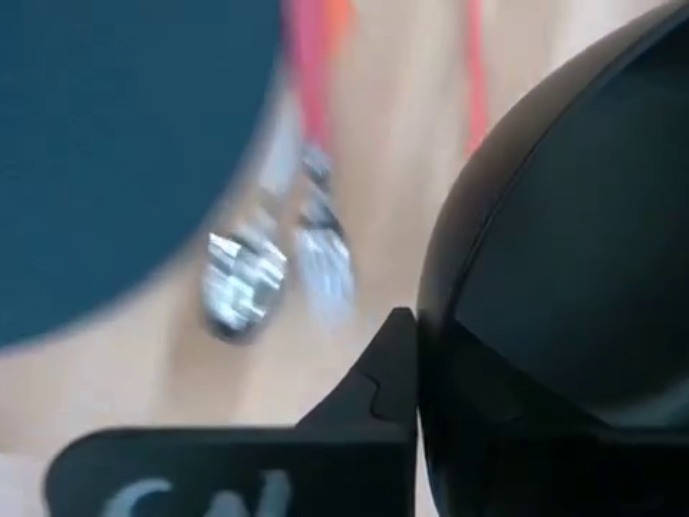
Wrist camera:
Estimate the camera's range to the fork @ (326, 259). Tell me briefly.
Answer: Depth: 289 mm.
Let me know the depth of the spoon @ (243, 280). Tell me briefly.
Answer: Roughly 277 mm from the viewpoint.
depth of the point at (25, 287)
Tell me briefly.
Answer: The point at (25, 287) sits about 246 mm away.
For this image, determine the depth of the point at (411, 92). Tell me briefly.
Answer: It's roughly 295 mm from the lens.
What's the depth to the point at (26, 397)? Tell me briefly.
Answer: 255 mm, roughly.
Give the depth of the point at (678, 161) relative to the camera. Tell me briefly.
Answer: About 123 mm.
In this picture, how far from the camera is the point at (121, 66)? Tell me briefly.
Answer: Close to 250 mm.
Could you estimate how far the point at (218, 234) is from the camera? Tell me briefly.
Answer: That's 271 mm.
